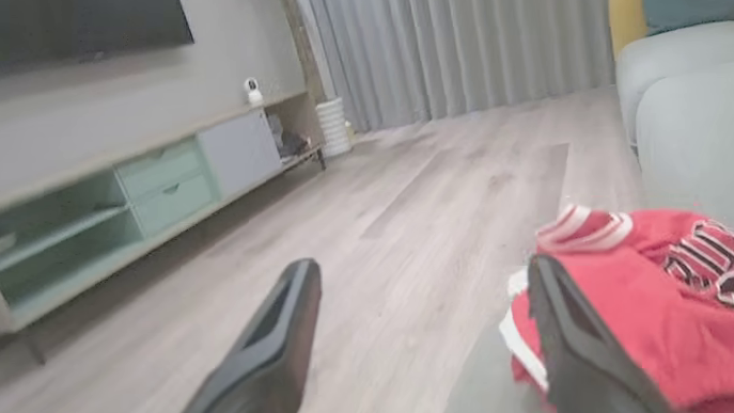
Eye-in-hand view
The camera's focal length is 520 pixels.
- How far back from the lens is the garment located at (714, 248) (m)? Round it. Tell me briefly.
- Estimated at 0.4 meters.
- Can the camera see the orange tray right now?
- nope
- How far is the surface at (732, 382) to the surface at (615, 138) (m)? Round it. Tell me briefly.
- Estimated: 2.2 meters.
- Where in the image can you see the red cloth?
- (698, 344)
